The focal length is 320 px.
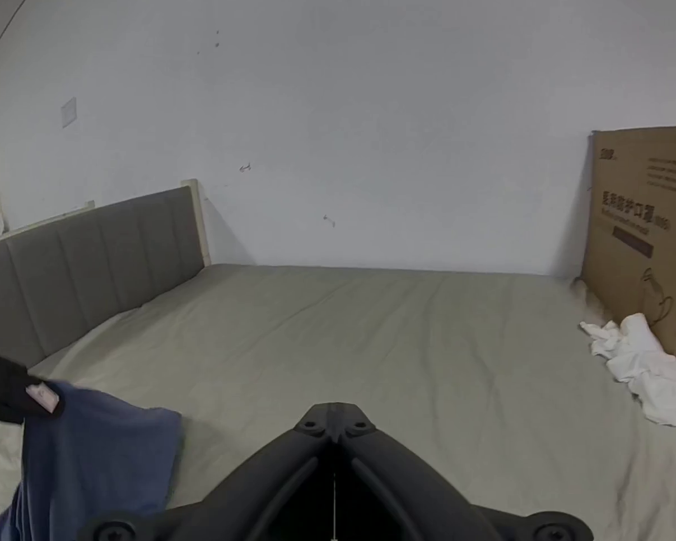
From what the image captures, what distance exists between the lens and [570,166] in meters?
0.825

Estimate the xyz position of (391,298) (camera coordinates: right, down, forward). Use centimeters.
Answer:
(14.9, 7.8, 87.2)

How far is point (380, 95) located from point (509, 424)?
3.226ft

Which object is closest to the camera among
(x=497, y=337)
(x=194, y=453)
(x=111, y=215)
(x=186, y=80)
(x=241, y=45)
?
(x=194, y=453)

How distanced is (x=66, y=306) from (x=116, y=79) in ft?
4.223

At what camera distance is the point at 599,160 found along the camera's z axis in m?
0.736

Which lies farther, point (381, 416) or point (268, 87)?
point (268, 87)

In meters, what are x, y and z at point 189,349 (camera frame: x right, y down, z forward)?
(-0.349, 0.185, 0.679)

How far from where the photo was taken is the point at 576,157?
808mm

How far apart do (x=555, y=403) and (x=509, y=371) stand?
0.115 m

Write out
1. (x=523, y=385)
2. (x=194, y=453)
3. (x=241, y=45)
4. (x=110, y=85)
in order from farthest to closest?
1. (x=110, y=85)
2. (x=241, y=45)
3. (x=523, y=385)
4. (x=194, y=453)

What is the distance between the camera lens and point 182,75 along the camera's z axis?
1.116 metres

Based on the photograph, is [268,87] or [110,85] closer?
[268,87]

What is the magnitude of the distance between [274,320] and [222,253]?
2.254 feet

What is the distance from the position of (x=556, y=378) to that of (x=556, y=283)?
1.708 feet

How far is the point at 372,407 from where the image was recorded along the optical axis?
482mm

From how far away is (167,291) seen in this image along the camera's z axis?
106.2 centimetres

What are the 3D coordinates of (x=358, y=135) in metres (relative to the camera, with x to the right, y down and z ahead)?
(0.069, -0.456, 1.018)

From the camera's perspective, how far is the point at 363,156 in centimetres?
103.8

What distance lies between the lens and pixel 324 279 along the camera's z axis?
1.064 metres

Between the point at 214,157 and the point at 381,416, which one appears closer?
the point at 381,416

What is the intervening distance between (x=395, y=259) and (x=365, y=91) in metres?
0.596

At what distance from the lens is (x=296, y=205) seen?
117.4 cm
